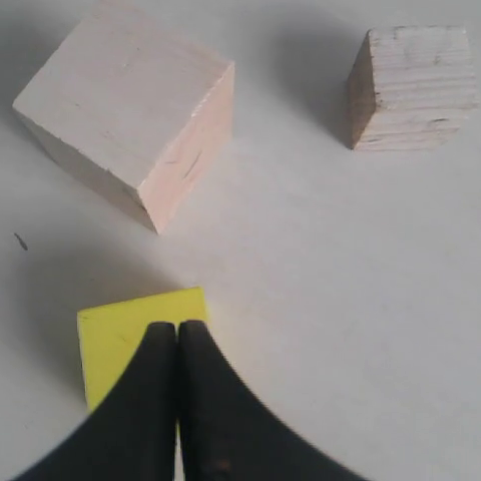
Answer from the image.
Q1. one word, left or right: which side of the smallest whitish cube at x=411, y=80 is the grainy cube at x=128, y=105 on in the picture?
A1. Left

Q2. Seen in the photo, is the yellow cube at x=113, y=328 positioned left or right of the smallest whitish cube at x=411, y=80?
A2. Left

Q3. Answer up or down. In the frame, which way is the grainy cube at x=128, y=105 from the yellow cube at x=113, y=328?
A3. Up

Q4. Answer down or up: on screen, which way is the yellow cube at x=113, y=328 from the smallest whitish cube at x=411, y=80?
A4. Down

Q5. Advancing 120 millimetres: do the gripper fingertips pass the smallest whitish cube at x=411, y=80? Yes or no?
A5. No

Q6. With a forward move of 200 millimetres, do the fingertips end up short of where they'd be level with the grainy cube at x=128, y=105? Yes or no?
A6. No

